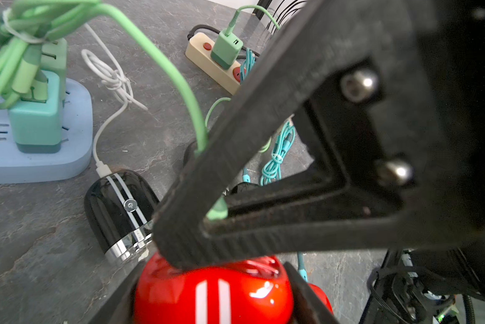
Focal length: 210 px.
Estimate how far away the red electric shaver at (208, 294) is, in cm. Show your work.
Real size ~ 4.8 cm
Endpoints: (136, 294), (292, 294)
Size in the image = 292 - 136 = 156 px
Distance from the camera = focal length * real size / size in the image = 210 * 4.8 / 156 = 6.5 cm
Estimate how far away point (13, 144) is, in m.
0.160
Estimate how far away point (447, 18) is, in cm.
3.7
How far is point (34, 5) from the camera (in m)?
0.089
